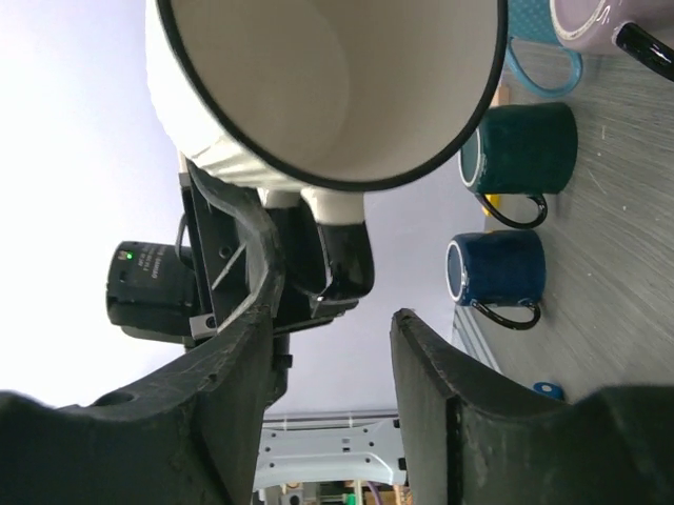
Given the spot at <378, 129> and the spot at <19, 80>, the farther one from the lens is the spot at <19, 80>.
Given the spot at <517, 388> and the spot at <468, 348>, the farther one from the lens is the spot at <468, 348>.
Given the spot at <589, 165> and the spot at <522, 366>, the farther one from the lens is the spot at <522, 366>.
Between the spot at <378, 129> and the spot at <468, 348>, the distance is 70.3 cm.
